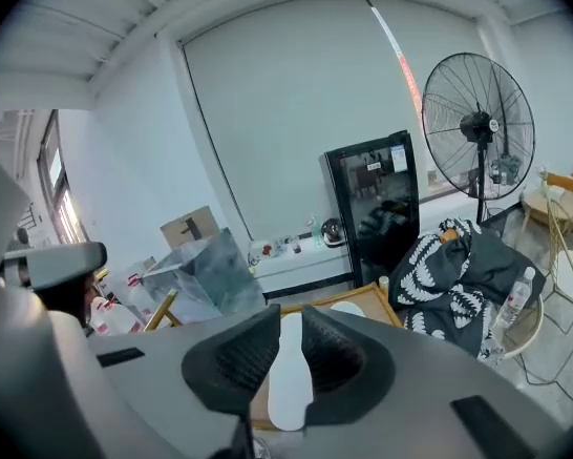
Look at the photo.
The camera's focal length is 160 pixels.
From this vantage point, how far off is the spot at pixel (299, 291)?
1.40 meters
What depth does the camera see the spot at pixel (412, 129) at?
0.97 meters
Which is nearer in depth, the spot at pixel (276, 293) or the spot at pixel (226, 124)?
The spot at pixel (226, 124)
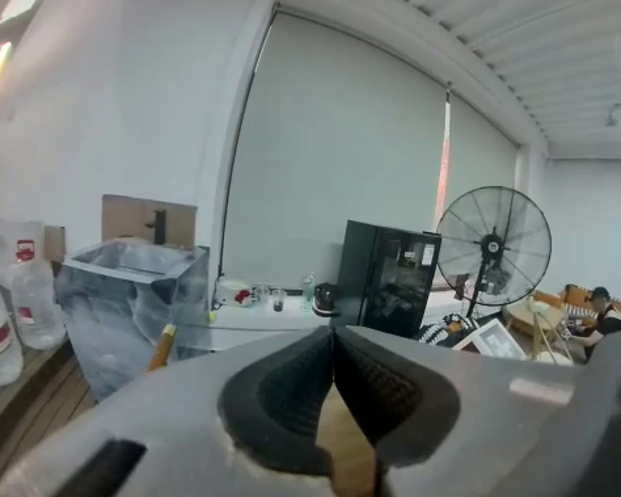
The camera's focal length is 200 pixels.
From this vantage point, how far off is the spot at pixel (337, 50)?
1.09 meters
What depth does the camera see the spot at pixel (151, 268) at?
0.85 meters
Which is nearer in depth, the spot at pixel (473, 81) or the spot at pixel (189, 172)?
The spot at pixel (189, 172)
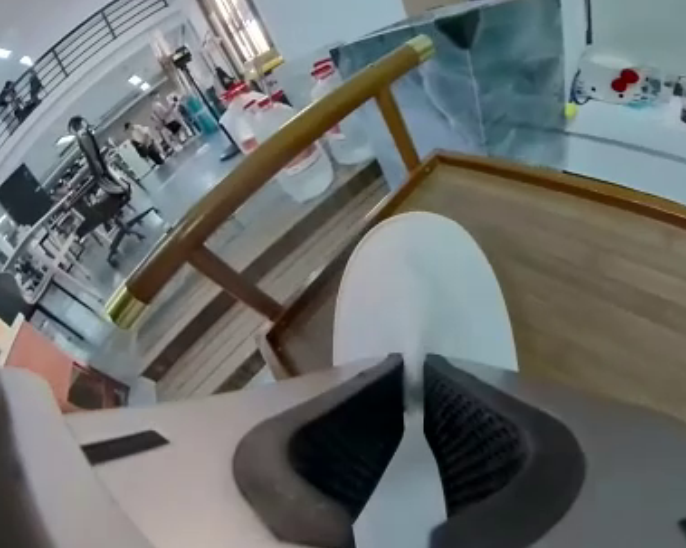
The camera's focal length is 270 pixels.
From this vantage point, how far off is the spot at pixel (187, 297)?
1.44 meters
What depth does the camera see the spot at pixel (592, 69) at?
0.48 meters
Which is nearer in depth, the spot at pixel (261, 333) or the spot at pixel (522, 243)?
The spot at pixel (522, 243)
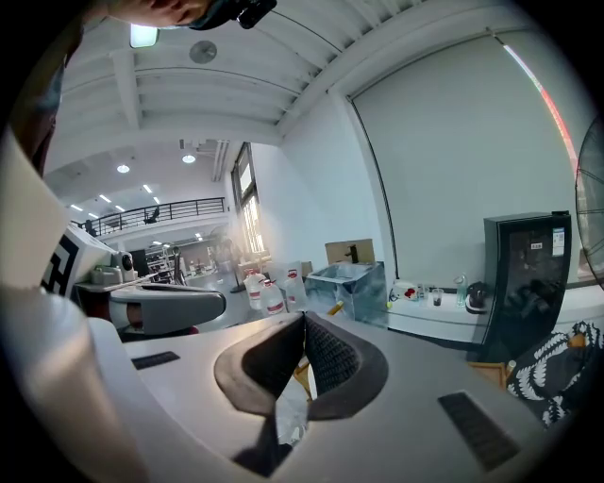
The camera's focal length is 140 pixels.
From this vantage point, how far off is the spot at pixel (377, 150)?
1.17 meters
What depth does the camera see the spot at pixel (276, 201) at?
2.46 meters
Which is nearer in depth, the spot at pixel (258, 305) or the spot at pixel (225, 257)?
The spot at pixel (258, 305)
